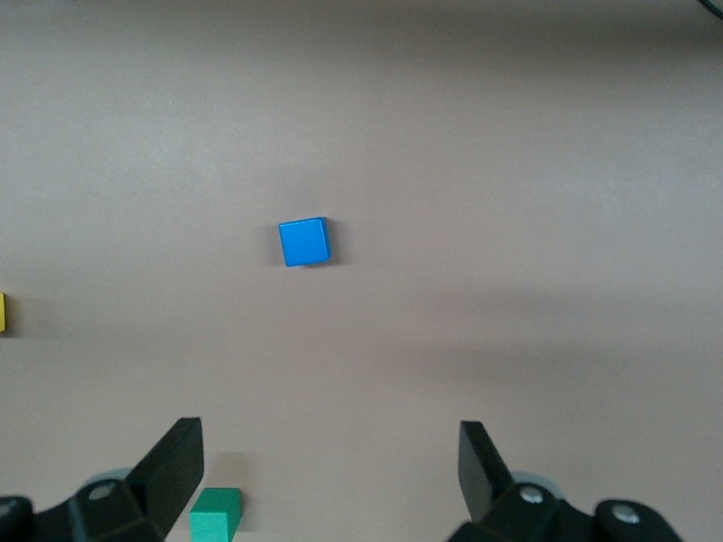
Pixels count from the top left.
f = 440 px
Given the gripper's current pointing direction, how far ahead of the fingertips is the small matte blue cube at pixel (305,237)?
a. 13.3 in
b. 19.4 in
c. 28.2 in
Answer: a
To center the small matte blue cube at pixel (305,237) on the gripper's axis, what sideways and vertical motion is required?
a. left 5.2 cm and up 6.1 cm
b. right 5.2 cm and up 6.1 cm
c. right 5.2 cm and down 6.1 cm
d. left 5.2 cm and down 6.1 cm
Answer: a
